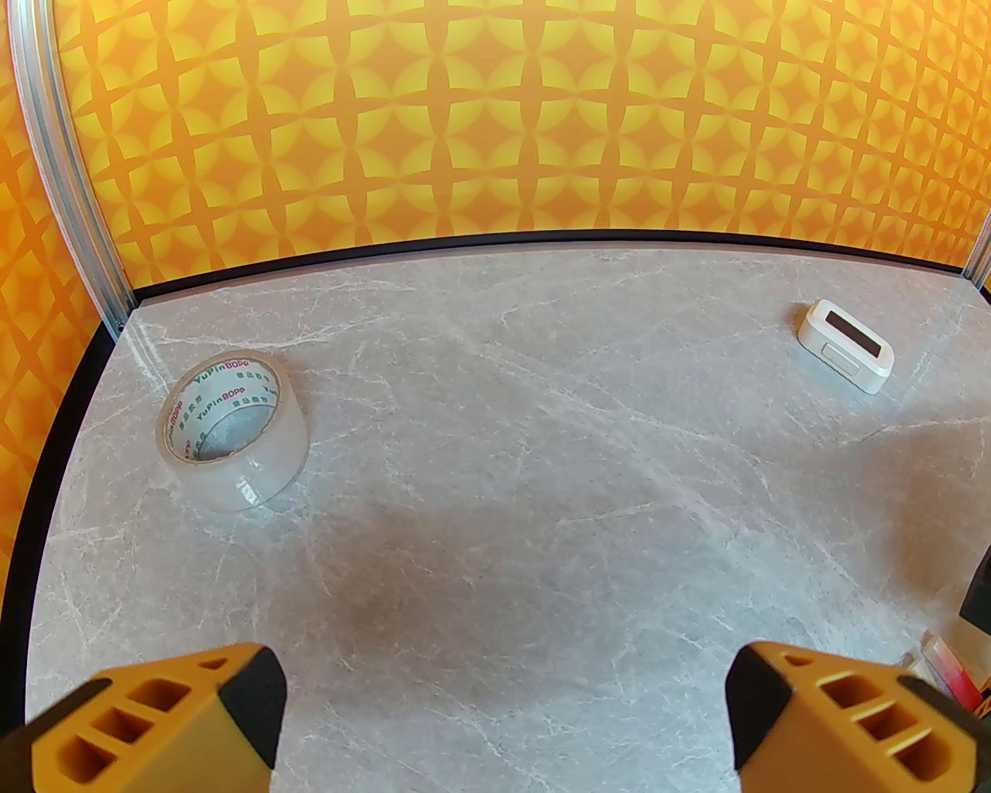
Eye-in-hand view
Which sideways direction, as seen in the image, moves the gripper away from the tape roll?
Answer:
right
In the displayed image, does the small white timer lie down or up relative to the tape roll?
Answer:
up
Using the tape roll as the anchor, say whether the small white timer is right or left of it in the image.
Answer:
right
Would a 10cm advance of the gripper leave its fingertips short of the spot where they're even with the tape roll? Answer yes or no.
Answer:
yes
